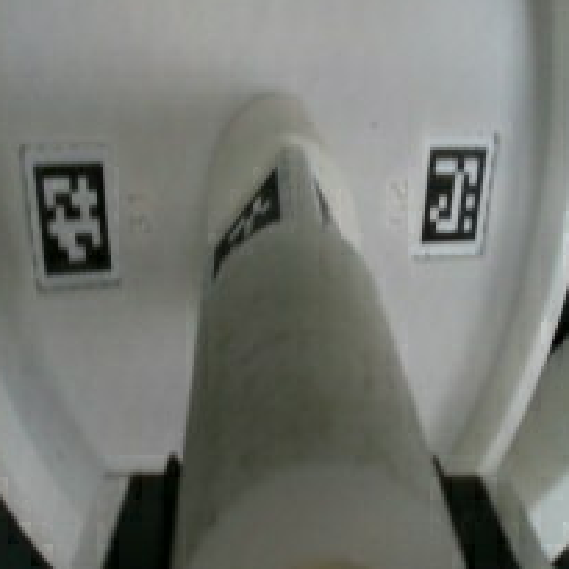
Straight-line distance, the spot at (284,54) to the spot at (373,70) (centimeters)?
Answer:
2.9 cm
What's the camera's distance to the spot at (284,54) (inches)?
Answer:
5.3 in
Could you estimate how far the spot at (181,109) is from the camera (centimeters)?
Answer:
13.4 cm
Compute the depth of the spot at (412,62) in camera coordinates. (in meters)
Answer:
0.141 m
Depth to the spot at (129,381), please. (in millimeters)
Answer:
154 mm
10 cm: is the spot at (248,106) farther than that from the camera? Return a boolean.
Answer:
true
